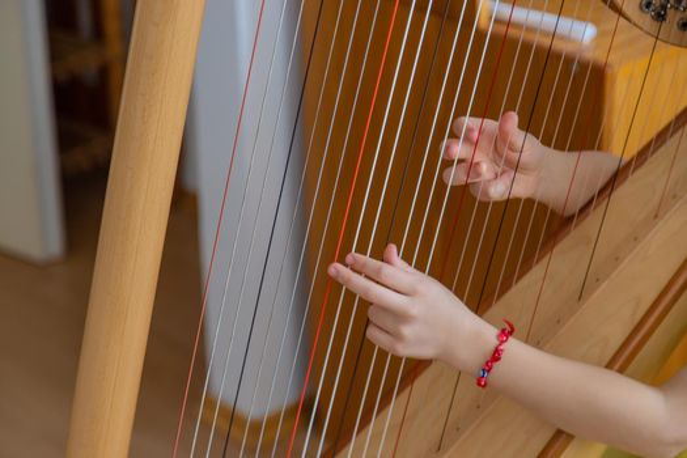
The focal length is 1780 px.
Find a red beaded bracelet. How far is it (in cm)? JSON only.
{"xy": [495, 353], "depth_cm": 137.1}
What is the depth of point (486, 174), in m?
1.430
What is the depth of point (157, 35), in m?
1.086
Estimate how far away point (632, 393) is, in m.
1.399
